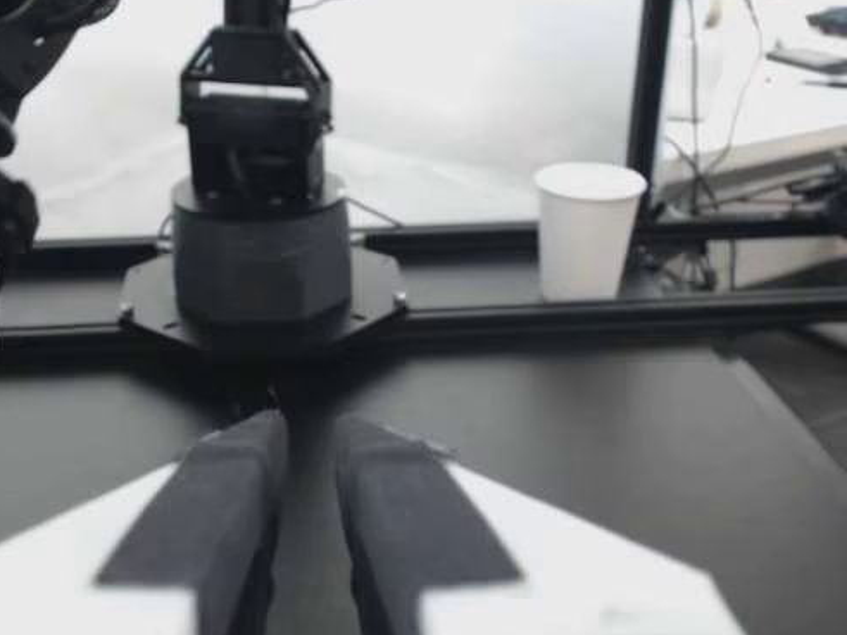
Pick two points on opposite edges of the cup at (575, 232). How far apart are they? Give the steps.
Real size ≈ 6.0 cm
Edge pixels: (540, 232), (630, 232)
Apparent size = 630 − 540 = 90 px
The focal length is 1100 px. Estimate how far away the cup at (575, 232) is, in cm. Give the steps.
Distance from the camera = focal length × real size ÷ apparent size = 1100 × 6.0 ÷ 90 = 73.3 cm
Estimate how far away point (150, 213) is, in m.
1.01
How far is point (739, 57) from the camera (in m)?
1.33
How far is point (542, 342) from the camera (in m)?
0.72
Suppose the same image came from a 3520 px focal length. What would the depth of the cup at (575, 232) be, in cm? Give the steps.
Distance from the camera = focal length × real size ÷ apparent size = 3520 × 6.0 ÷ 90 = 234.7 cm
